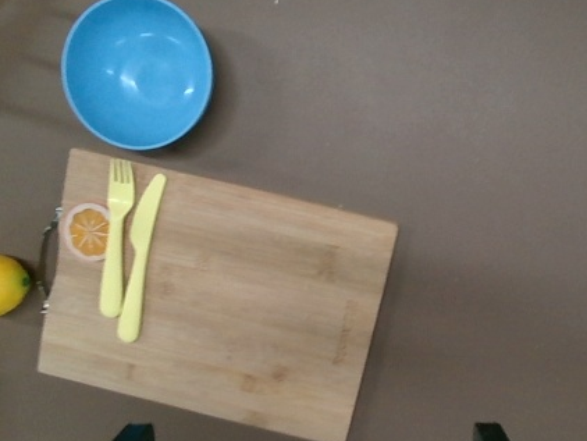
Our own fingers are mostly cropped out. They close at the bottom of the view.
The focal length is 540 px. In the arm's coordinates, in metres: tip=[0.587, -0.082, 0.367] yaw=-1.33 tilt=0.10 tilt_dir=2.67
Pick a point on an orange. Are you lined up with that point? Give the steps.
Orange: at (86, 221)
Going straight down, the gripper lands at: (363, 233)
Error right in the image ≈ -0.273 m
Error up in the image ≈ 0.015 m
Image right, in the arm's axes = (cos(yaw), sin(yaw)) = (cos(-1.33), sin(-1.33)) = (0.238, -0.971)
Image up, in the arm's axes = (-sin(yaw), cos(yaw)) = (0.971, 0.238)
Move = error right × image right + error up × image up = -0.273 × (0.238, -0.971) + 0.015 × (0.971, 0.238) = (-0.050, 0.269) m
New position = tip + move = (0.587, -0.082) + (-0.050, 0.269) = (0.537, 0.187) m
Length of the move = √((-0.050)² + 0.269²) = 0.274 m
Lined up (within 0.02 m)? 0.274 ≥ 0.02, so no
